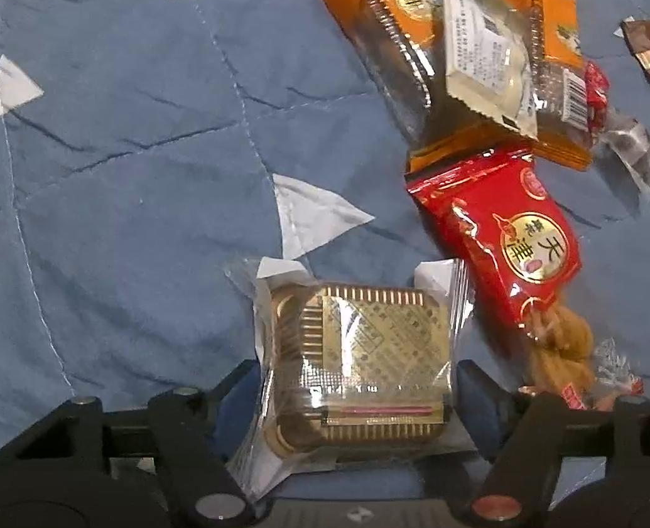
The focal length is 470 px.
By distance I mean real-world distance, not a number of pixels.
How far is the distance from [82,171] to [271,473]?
13.7 cm

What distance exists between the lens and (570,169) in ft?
0.724

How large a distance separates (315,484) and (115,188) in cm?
13.6

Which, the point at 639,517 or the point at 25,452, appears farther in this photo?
the point at 25,452

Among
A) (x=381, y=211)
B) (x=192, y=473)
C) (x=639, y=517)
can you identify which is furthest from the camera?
(x=381, y=211)

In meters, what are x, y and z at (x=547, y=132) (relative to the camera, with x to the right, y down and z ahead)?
(0.110, -0.066, 0.208)

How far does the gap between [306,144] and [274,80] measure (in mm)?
36

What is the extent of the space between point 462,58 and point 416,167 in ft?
0.166

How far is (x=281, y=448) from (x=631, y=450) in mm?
99

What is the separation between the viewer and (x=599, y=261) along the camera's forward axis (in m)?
0.208

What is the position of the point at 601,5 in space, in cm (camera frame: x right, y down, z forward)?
(19.7, -18.9, 25.9)

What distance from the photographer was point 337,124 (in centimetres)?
19.6

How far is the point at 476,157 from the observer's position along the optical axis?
0.618 ft

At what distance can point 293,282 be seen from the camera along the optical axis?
150 mm

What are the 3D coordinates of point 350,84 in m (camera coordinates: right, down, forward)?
(0.011, -0.082, 0.203)

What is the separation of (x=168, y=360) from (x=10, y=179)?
0.105 meters

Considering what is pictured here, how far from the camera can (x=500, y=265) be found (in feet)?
0.561

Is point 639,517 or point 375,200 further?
point 375,200

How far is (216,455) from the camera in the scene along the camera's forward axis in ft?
0.253

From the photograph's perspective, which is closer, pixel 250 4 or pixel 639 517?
pixel 639 517

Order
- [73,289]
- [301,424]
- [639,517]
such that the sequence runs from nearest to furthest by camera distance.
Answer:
[639,517] → [301,424] → [73,289]

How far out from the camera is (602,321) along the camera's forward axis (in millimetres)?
200

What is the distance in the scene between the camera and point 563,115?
20.0 cm
